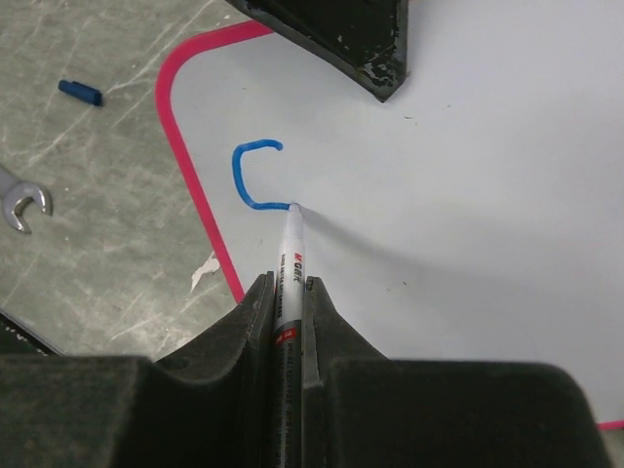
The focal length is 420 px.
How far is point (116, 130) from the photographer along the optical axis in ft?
1.224

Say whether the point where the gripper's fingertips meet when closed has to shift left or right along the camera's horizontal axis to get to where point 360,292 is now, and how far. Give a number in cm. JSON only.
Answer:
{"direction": "right", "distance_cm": 3.1}

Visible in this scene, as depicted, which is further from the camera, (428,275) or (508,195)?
(428,275)

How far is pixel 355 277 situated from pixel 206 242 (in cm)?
17.9

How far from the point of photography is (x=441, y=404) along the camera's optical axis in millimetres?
32

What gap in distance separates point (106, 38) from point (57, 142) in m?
0.107

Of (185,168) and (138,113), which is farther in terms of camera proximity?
(138,113)

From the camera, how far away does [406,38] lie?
143 millimetres

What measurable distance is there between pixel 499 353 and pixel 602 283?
0.209 ft

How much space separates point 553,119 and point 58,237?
14.96 inches

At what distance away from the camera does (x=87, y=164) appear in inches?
14.68

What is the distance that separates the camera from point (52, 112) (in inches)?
15.13

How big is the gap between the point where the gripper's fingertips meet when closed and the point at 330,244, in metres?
0.053

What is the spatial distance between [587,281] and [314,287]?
16.2 cm

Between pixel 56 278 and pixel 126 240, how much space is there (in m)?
0.072

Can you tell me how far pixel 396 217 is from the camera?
0.192 metres

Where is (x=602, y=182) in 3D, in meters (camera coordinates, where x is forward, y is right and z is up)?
(0.182, 0.125, 0.022)

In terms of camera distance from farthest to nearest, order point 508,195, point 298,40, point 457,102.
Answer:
point 508,195
point 457,102
point 298,40

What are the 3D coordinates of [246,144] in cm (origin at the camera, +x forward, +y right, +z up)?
(17.3, -2.7, 3.7)

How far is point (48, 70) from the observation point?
39.1 centimetres

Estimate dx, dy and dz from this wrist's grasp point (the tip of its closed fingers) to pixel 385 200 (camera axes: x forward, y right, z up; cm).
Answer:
(3.8, 4.0, 3.3)

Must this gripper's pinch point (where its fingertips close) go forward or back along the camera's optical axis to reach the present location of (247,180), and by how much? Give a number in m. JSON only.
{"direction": "forward", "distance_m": 0.032}

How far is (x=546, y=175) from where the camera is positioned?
7.13 inches

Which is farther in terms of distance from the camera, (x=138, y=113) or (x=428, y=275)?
(x=138, y=113)

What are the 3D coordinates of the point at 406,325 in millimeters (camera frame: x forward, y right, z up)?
(225, 50, -48)

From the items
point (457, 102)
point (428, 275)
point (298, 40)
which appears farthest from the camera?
point (428, 275)

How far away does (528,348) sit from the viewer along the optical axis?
23.5 cm
